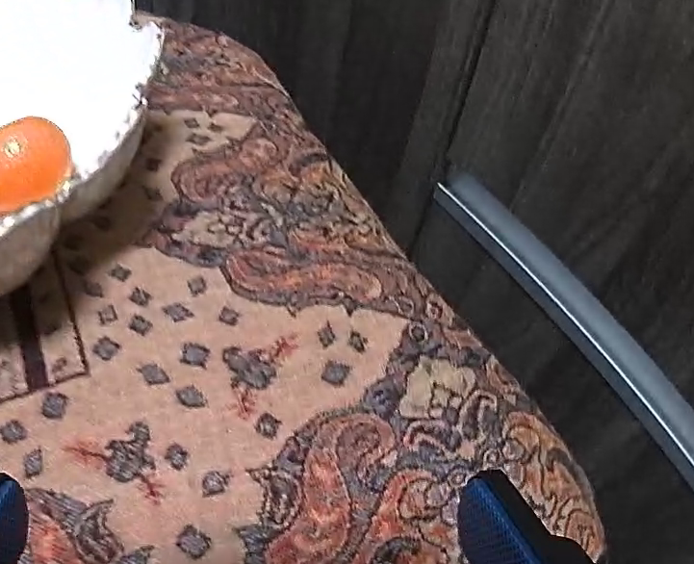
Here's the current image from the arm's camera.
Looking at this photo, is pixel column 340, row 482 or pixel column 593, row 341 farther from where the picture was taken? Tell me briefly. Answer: Probably pixel column 593, row 341.
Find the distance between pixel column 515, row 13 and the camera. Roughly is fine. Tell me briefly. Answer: About 12 in.
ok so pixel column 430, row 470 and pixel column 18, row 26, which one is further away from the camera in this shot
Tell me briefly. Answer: Pixel column 18, row 26 sits farther back.
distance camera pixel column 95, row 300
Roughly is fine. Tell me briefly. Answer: Around 9 in.
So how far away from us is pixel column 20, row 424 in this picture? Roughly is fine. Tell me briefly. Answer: It's 7 in away.
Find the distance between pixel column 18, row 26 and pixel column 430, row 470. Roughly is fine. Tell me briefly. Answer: Approximately 12 in.
